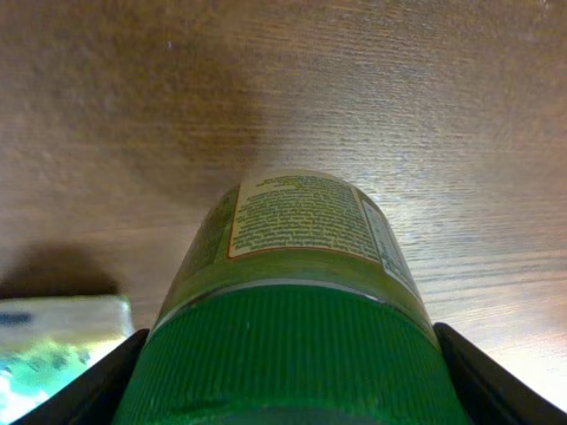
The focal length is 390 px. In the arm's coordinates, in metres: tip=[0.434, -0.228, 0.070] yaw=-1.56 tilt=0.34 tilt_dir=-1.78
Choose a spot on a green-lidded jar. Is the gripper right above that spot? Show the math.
Green-lidded jar: pixel (291, 342)
Spot straight below the gripper: (233, 206)
Offset right in the image ≈ -0.009 m (measured parallel to the ground, though from here the point appears right of the landing spot)
Offset up in the image ≈ 0.032 m (measured parallel to the ground, though from here the point appears below the landing spot)
Image right, in the arm's axes = (cos(yaw), sin(yaw)) = (cos(-1.56), sin(-1.56)) = (0.011, -1.000)
Image up, in the arm's axes = (-sin(yaw), cos(yaw)) = (1.000, 0.011)
Move = offset right × image right + offset up × image up = -0.009 × (0.011, -1.000) + 0.032 × (1.000, 0.011) = (0.032, 0.009) m
Target = tip + move = (0.434, -0.228) + (0.032, 0.009) = (0.466, -0.219) m
Distance to move = √(0.032² + 0.009²) = 0.033 m
Lined up (within 0.02 m)? 0.033 ≥ 0.02, so no
